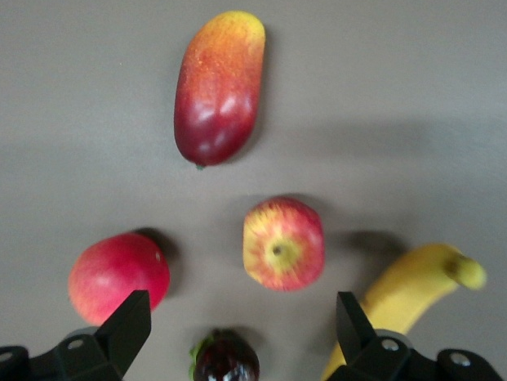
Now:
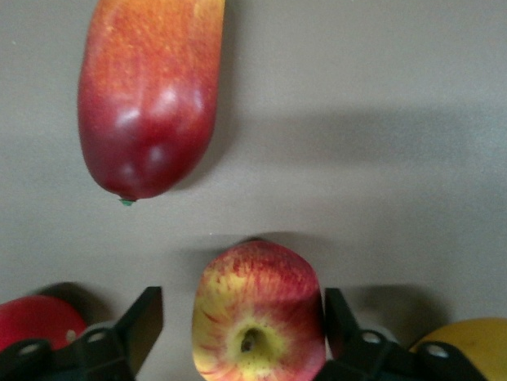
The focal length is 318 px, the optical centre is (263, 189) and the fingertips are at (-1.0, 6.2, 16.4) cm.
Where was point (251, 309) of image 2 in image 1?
[280, 229]
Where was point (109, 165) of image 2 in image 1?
[194, 143]
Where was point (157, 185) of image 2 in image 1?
[220, 157]
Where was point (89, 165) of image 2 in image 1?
[179, 144]
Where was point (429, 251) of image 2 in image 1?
[396, 210]
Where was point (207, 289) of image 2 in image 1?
[253, 218]
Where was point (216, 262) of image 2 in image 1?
[255, 207]
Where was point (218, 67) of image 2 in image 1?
[260, 83]
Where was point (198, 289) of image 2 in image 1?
[246, 221]
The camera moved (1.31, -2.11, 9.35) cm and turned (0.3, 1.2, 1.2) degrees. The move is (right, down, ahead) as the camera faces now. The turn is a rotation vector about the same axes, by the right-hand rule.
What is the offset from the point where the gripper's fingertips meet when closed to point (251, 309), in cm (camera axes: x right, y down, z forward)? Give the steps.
Same point in image 1: (280, 229)
Lens distortion: small
With the camera's turn undone = (280, 229) rotated by (-0.3, -1.2, -1.2) degrees = (274, 230)
Shift in y = 230 − 309 = -79 px
Pixels from centre = 230 − 189 = 41 px
Depth = (focal length × move down − pixels from centre × move ahead) / shift = (318 × (-2.11) − 41 × 9.35) / (-79) = (-670.98 − 383.35) / (-79) = -1054.33 / (-79) = 13.3 cm
Right of the camera = (x − centre x) × depth / focal length = (251 − 263) × 13.3 / 318 = -0.5 cm
Down from the camera = (y − centre y) × depth / focal length = (309 − 189) × 13.3 / 318 = 5.0 cm
From the fingertips = (right, down, depth) − fingertips = (-0.5, 5.0, 13.3) − (-1.0, 6.2, 16.4) = (0.5, -1.2, -3.1) cm
Between the fingers? maybe
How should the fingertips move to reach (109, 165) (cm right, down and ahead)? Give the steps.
Same point in image 1: (194, 143)
Lens distortion: small
With the camera's turn undone = (194, 143) rotated by (-0.3, -1.2, -1.2) degrees = (186, 146)
Shift in x = 186 − 109 = 77 px
Pixels from centre = 186 − 263 = -77 px
Depth = (focal length × move right − pixels from centre × move ahead) / shift = (318 × 1.31 − (-77) × 9.35) / 77 = (416.58 − (-719.95)) / 77 = 1136.53 / 77 = 14.8 cm
Right of the camera = (x − centre x) × depth / focal length = (109 − 263) × 14.8 / 318 = -7.2 cm
Down from the camera = (y − centre y) × depth / focal length = (165 − 189) × 14.8 / 318 = -1.1 cm
From the fingertips = (right, down, depth) − fingertips = (-7.2, -1.1, 14.8) − (-1.0, 6.2, 16.4) = (-6.2, -7.3, -1.6) cm
Between the fingers? no
